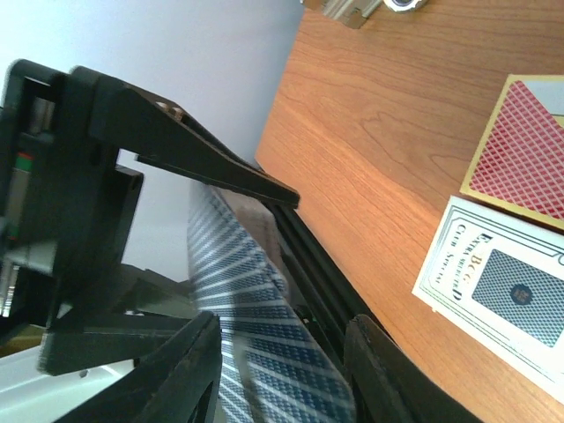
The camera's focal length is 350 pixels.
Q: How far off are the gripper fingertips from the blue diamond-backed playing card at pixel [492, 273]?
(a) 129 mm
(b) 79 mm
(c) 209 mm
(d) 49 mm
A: a
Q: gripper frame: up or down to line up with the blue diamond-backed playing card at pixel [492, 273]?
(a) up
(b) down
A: b
